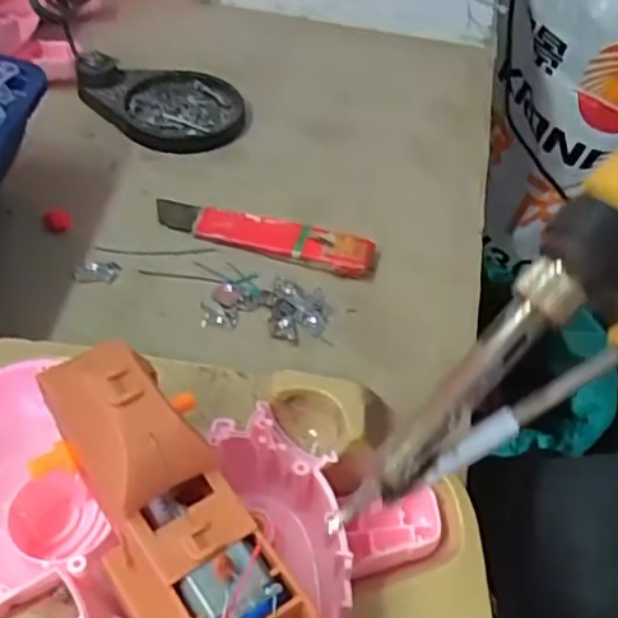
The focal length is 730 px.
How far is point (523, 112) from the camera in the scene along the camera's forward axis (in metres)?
0.800

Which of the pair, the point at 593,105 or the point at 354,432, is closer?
the point at 354,432

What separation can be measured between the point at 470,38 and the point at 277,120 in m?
0.177

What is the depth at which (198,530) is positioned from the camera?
153 millimetres

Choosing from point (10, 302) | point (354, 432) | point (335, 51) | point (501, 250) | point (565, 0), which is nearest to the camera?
point (354, 432)

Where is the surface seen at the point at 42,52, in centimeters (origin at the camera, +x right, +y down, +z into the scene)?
(-15.1, -14.6, 41.9)

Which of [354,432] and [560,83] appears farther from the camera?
[560,83]

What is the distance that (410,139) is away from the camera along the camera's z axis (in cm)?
41.3

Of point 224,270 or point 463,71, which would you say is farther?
point 463,71

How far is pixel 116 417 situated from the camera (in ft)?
0.502

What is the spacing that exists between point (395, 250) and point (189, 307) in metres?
0.103

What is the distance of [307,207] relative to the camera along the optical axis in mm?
366

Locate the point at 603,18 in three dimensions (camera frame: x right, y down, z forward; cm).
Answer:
(27.5, -27.1, 68.6)

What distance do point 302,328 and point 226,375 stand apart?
8.6 centimetres

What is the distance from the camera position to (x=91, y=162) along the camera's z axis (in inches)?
14.85

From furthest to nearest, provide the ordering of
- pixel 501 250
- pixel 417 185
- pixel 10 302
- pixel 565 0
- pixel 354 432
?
pixel 501 250 → pixel 565 0 → pixel 417 185 → pixel 10 302 → pixel 354 432

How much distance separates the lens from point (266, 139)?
15.78 inches

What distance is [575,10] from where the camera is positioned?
0.698 meters

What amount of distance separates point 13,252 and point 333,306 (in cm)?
14.6

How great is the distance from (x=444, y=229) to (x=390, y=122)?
3.42 inches

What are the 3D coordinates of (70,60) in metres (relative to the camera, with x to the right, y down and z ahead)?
(-0.136, -0.141, 0.420)

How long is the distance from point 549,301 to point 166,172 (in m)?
0.279

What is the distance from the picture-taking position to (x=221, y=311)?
0.314 meters
